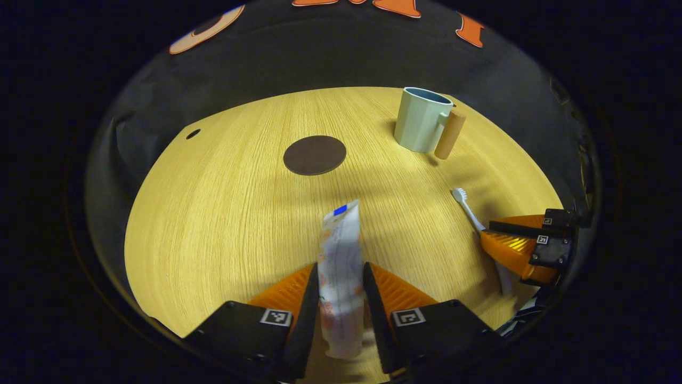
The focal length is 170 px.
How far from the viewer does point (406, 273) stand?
0.138m

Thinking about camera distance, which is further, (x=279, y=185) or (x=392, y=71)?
(x=392, y=71)

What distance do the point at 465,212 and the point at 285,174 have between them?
9.47 inches

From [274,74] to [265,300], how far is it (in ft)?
1.912

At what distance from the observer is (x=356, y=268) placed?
0.426 feet

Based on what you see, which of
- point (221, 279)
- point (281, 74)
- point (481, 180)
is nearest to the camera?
point (221, 279)

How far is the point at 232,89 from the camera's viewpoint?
0.348 meters

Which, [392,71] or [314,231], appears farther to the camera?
[392,71]

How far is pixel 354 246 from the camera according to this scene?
0.142 m

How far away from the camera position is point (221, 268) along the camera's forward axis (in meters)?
0.135

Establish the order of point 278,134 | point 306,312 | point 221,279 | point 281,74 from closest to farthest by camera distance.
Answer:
point 306,312
point 221,279
point 278,134
point 281,74

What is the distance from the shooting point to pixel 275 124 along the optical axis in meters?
0.294

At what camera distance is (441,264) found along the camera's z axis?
5.54 inches

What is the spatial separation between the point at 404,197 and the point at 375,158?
7.6 centimetres

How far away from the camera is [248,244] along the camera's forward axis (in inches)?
6.10

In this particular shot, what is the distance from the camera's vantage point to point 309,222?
0.172 meters

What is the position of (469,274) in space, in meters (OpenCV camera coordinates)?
(0.140, 0.098, 0.129)

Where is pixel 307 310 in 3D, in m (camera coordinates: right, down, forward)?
(-0.020, 0.075, 0.077)

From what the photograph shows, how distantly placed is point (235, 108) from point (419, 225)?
1.942ft

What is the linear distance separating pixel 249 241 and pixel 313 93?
456 mm

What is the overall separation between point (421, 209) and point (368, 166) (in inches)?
3.62

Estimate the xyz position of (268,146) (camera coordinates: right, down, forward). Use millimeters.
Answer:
(-120, -91, 248)

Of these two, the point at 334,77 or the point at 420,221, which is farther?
the point at 334,77
